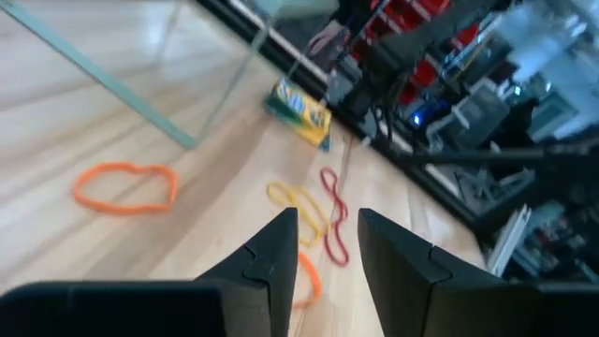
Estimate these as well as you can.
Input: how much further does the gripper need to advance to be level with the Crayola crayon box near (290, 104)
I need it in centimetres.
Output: 34.2 cm
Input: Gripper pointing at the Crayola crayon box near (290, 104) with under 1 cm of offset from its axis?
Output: No
